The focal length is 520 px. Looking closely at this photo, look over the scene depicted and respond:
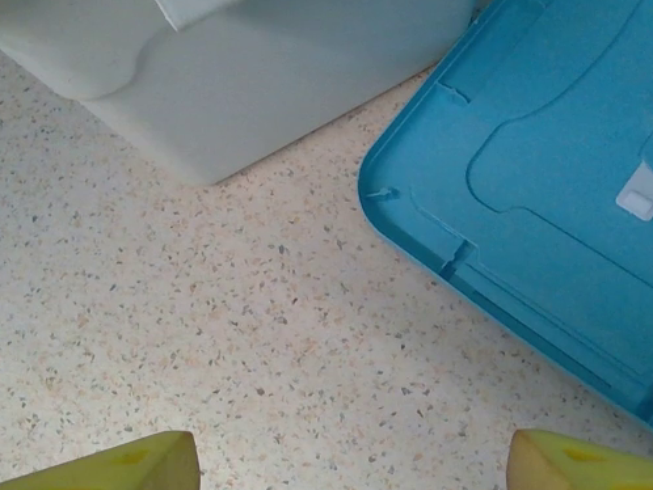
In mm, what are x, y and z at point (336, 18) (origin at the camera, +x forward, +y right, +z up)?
(216, 4, 94)

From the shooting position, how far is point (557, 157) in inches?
10.21

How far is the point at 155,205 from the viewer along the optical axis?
29.9 cm

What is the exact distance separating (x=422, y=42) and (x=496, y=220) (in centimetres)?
9.9

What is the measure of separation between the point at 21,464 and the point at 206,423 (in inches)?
3.93

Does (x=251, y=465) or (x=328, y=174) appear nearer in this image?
(x=251, y=465)

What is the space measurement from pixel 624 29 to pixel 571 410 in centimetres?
20.7

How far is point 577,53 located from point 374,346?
19.4 centimetres

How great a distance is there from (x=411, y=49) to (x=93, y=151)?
198mm

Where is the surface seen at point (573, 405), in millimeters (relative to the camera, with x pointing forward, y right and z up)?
(224, 111, -72)

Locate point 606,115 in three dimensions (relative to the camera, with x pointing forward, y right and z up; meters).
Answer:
(0.262, 0.145, 0.067)

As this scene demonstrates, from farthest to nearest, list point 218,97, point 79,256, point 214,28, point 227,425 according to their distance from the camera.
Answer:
point 79,256 > point 227,425 > point 218,97 > point 214,28

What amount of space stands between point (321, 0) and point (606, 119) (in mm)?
161

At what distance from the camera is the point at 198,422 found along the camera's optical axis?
25.2 centimetres

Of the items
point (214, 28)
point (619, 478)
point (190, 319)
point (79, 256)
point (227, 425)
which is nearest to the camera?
point (619, 478)

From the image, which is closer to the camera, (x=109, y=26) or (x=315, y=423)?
(x=109, y=26)

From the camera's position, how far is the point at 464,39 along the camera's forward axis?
28.5 centimetres

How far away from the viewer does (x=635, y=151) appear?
9.96 inches

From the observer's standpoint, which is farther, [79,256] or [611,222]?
[79,256]

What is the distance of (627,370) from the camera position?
22.0 centimetres

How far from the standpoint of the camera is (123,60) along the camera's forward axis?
0.186 m

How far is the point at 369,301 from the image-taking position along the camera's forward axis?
257 mm

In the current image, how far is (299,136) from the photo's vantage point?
29.1 cm
